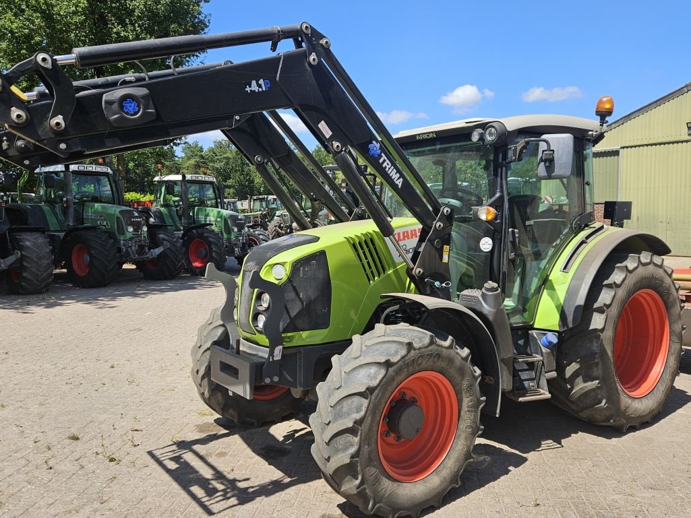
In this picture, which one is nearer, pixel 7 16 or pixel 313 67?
pixel 313 67

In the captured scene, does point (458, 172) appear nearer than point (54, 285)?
Yes

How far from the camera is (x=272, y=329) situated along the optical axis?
3457mm

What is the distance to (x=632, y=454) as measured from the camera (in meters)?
4.05

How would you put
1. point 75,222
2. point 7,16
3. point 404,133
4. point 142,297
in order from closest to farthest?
1. point 404,133
2. point 142,297
3. point 75,222
4. point 7,16

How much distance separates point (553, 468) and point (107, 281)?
1112cm

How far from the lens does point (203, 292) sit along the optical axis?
40.6 ft

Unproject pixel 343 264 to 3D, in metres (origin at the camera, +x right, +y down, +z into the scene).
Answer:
(-0.01, 0.04, 3.73)

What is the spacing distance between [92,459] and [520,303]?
3355 mm

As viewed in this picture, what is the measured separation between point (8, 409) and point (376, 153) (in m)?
4.07

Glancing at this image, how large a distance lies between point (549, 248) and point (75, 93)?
3.45 m

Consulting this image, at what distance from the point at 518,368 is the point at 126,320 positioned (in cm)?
697

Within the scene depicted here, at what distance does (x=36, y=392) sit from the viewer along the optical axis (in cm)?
561

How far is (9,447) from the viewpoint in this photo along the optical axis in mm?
4337

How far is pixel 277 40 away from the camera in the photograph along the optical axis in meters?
3.50

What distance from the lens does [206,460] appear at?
4095mm

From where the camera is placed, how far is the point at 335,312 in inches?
145

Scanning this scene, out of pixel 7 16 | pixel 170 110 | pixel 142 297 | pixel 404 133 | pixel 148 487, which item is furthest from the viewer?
pixel 7 16

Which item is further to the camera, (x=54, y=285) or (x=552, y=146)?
(x=54, y=285)

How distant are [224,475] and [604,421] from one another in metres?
2.83

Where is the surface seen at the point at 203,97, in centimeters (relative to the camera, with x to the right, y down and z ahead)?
(-80, -91, 321)

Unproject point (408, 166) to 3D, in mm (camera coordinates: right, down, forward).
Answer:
(440, -647, 3947)

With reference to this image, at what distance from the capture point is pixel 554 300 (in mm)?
4204
